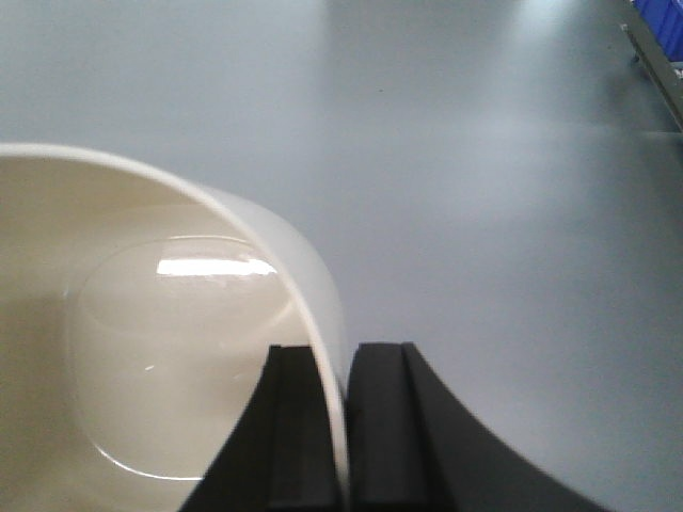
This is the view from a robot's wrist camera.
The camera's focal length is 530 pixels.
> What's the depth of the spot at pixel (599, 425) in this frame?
1.05 meters.
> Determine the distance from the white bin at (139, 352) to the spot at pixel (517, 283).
1.22 meters.
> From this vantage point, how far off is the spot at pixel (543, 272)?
1.30 meters.
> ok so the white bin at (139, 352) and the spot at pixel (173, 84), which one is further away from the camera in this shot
The spot at pixel (173, 84).
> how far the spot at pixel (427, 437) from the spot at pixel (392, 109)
1.75 meters.
